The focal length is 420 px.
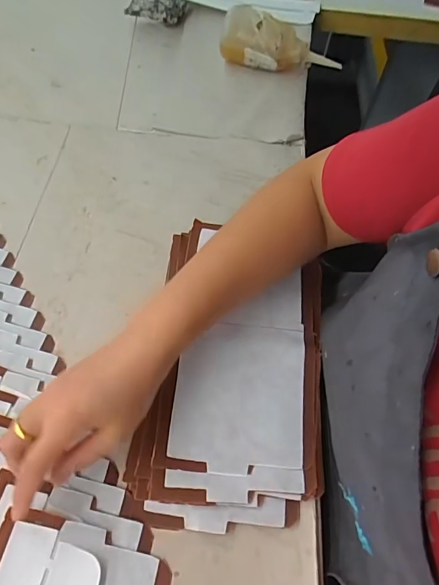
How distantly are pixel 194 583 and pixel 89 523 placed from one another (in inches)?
3.41

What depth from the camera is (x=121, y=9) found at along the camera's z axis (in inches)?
24.41

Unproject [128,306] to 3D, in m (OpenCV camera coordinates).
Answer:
(-0.089, 0.014, 0.408)

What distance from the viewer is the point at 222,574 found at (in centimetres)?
30.0

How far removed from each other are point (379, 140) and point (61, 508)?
35.2cm

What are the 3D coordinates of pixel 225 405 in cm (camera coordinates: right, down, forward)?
(0.5, 9.3, 34.8)

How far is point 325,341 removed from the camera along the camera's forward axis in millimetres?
325

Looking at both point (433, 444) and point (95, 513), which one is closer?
point (433, 444)

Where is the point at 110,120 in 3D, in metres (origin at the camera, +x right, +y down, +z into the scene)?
(-0.140, -0.221, 0.538)

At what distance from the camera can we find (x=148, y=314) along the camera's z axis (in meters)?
0.313

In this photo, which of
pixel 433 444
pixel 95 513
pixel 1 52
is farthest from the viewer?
pixel 1 52

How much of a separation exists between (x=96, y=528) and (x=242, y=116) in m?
0.475

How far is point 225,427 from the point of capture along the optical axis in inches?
13.34

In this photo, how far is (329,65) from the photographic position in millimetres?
560

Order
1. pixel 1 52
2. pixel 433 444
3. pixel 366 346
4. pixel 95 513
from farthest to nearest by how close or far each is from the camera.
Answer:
pixel 1 52, pixel 95 513, pixel 366 346, pixel 433 444

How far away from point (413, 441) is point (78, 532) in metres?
0.242

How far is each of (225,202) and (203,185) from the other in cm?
4.0

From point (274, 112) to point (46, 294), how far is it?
0.352 metres

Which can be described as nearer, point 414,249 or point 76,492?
point 414,249

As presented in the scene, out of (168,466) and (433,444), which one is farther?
(168,466)

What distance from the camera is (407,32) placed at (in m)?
0.631

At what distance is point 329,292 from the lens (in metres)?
0.562

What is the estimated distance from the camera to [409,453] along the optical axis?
19.4 centimetres
